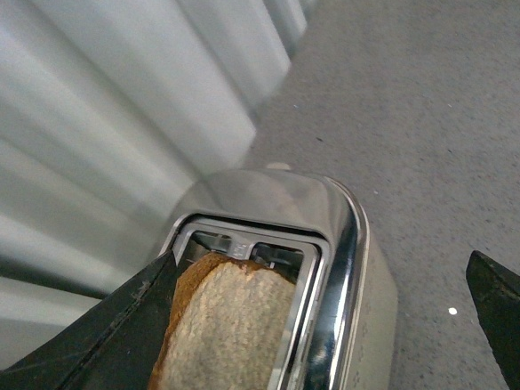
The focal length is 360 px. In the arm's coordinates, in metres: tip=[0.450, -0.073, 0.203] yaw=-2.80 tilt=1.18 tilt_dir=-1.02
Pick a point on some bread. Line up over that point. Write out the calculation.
Bread: at (229, 304)
Going straight down, the gripper lands at: (435, 372)
Error right in the picture: about -0.088 m
Error up in the picture: about 0.019 m
Picture right, in the arm's axes = (cos(yaw), sin(yaw)) = (cos(-2.80), sin(-2.80)) = (-0.942, -0.335)
Picture up, in the arm's axes = (-sin(yaw), cos(yaw)) = (0.335, -0.942)
Move = error right * picture right + error up * picture up = -0.088 * (-0.942, -0.335) + 0.019 * (0.335, -0.942) = (0.089, 0.012) m
Target = tip + move = (0.450, -0.073) + (0.089, 0.012) = (0.539, -0.061) m
Distance to move = sqrt(0.089^2 + 0.012^2) = 0.090 m
Lined up to begin with (within 0.02 m)? 0.090 >= 0.02, so no
